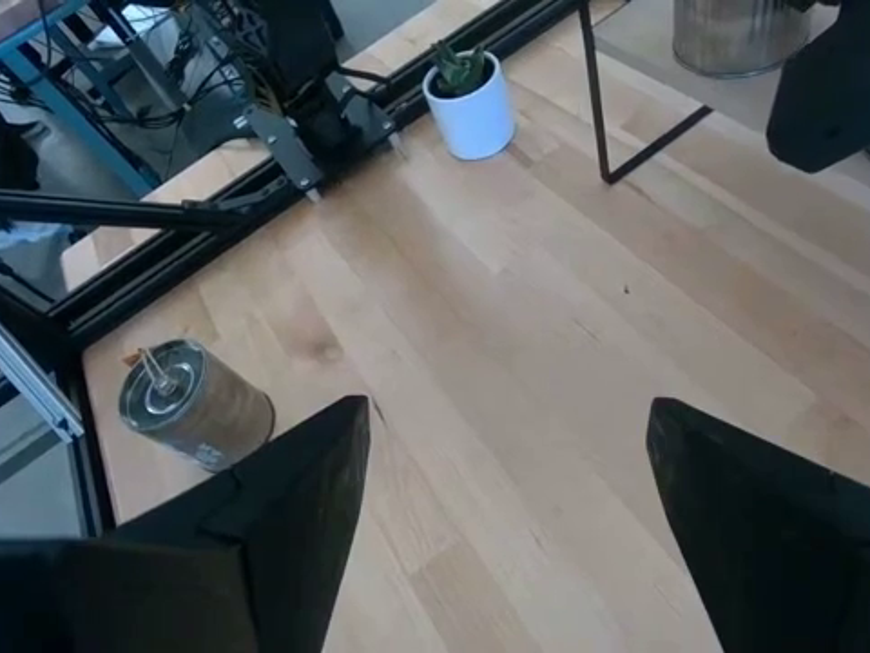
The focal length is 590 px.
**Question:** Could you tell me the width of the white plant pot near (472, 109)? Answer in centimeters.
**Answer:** 7.4 cm

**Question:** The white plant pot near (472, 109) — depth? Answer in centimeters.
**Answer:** 54.3 cm

